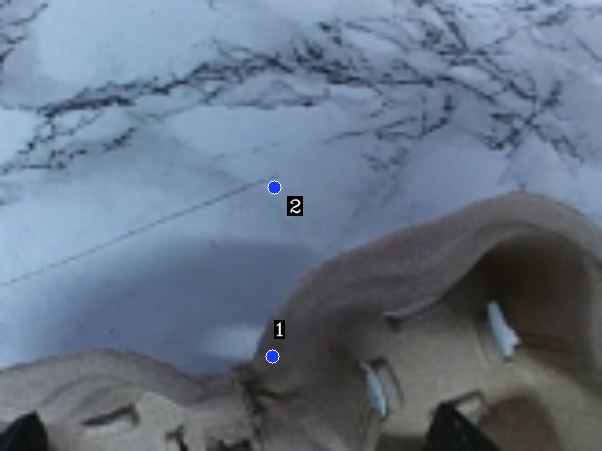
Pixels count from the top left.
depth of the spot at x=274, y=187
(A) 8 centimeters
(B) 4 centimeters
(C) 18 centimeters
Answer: (C)
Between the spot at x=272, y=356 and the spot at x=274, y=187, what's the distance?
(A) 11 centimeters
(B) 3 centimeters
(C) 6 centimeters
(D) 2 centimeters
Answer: (C)
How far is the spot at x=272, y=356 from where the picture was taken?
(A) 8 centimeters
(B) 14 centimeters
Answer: (B)
